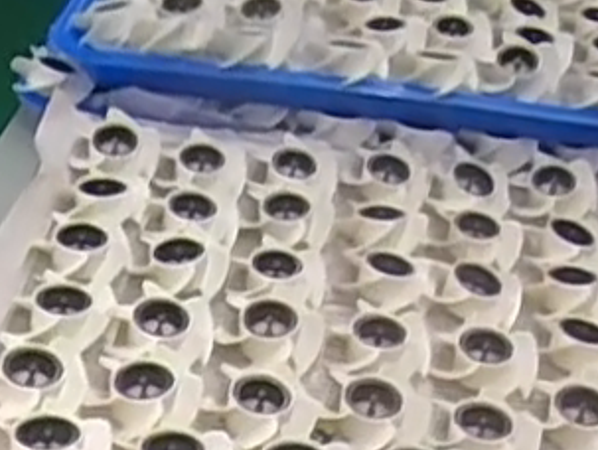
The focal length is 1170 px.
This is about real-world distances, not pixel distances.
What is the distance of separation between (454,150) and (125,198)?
17.2 cm

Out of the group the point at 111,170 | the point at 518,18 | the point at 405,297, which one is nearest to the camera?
the point at 405,297

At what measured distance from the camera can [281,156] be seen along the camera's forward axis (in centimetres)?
59.2

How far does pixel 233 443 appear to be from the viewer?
444mm

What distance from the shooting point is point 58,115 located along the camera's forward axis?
599mm

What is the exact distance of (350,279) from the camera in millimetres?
539

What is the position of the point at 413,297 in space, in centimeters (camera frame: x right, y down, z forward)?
(5.1, 3.2, 52.0)

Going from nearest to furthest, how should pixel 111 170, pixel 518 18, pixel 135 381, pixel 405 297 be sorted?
pixel 135 381 → pixel 405 297 → pixel 111 170 → pixel 518 18

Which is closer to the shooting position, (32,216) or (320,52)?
(32,216)

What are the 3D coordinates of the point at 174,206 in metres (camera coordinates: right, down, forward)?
(-0.058, -0.009, 0.547)

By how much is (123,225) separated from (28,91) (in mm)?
137

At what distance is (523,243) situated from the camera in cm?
57.0

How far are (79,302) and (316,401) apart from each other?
0.362 feet

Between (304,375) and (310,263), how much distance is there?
0.210 feet

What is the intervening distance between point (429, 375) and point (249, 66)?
19.8 centimetres

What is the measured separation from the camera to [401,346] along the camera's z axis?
1.574ft

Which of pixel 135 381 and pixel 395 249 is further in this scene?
pixel 395 249

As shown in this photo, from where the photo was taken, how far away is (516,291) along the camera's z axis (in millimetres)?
524

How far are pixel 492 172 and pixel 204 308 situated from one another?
18.5cm

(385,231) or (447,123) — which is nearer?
(385,231)

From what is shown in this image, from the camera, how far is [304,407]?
45.6cm

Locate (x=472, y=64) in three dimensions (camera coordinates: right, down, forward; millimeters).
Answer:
(91, -85, 614)

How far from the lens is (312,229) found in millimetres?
551
